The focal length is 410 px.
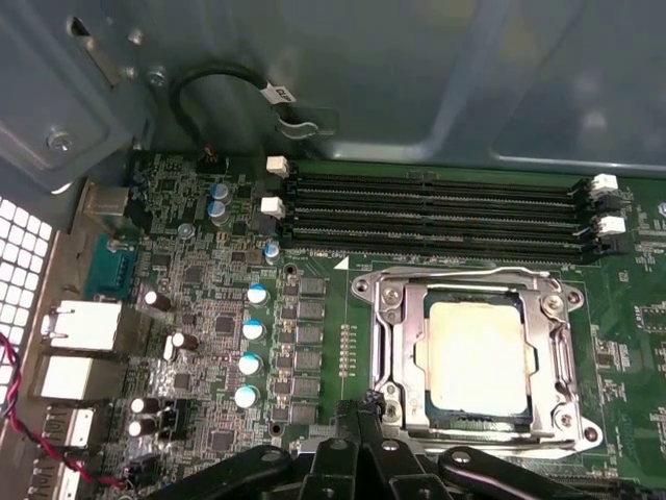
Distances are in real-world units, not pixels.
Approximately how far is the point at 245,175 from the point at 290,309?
2.79 inches

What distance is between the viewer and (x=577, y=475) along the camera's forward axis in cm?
16.0

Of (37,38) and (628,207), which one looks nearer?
(37,38)

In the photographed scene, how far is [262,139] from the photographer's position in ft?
0.63

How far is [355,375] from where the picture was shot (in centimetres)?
17.2

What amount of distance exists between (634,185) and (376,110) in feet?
0.45

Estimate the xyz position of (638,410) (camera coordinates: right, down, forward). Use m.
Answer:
(0.127, 0.064, 0.169)

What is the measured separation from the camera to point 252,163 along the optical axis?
0.20 m

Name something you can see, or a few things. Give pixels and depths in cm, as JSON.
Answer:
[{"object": "metal-framed motherboard socket", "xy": [387, 348], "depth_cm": 17.1}]

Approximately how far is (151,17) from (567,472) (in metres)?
0.22

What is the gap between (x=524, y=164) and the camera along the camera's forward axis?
0.20 meters

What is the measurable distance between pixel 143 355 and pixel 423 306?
11.9 cm

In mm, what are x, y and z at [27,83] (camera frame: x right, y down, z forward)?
(-81, -46, 109)

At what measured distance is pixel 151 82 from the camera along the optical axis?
0.505ft

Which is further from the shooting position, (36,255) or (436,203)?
(436,203)

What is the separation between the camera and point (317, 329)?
6.75 inches

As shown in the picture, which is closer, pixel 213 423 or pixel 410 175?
pixel 213 423

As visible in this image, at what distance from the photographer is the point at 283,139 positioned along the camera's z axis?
0.19 m
